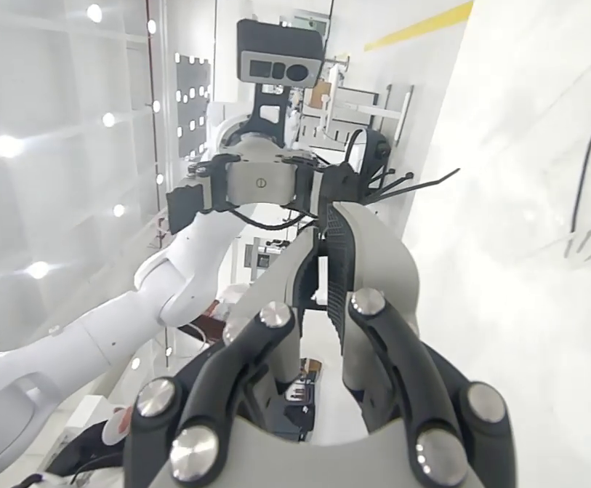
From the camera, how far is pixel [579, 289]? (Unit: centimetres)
Looks like 20.1 centimetres.
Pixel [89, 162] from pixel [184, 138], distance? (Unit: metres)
About 1.625 metres.
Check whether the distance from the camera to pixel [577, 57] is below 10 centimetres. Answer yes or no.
no
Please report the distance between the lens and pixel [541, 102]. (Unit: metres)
0.249 metres from the camera.
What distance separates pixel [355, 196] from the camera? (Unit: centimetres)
It's 23.5 centimetres away.
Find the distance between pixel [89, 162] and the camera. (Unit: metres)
Looks like 4.853 metres.
